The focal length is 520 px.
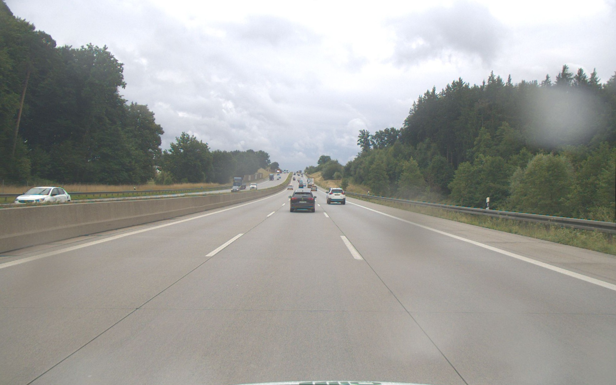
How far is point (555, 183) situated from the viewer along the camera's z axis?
52.5 m

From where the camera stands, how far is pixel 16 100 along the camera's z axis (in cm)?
7524

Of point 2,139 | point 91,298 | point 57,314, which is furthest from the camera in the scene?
point 2,139

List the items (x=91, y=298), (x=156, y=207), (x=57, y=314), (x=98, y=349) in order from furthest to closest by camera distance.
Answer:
(x=156, y=207)
(x=91, y=298)
(x=57, y=314)
(x=98, y=349)

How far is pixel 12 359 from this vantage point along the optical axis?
464cm

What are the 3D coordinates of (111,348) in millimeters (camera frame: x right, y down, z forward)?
(-1942, 1458, 4981)

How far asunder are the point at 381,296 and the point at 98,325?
387 cm

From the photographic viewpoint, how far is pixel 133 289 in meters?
7.91

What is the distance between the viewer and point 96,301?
7.02 metres

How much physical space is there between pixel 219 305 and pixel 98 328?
5.53ft

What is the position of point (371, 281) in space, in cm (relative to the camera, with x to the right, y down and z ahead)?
(101, 152, 893)

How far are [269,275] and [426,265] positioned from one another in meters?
3.52

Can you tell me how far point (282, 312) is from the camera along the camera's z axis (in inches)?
259

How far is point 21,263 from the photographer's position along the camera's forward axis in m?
10.5

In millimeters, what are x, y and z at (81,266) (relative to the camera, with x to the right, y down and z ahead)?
(-4606, 1452, 10298)

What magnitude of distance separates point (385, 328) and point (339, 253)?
6785 millimetres

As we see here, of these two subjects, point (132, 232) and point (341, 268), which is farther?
point (132, 232)

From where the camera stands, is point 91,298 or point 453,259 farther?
point 453,259

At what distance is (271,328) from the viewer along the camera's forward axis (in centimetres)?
591

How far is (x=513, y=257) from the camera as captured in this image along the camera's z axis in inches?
497

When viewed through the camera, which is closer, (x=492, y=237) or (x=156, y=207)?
(x=492, y=237)

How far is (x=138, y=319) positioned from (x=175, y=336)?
0.89 meters

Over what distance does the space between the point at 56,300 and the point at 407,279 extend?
5623 mm
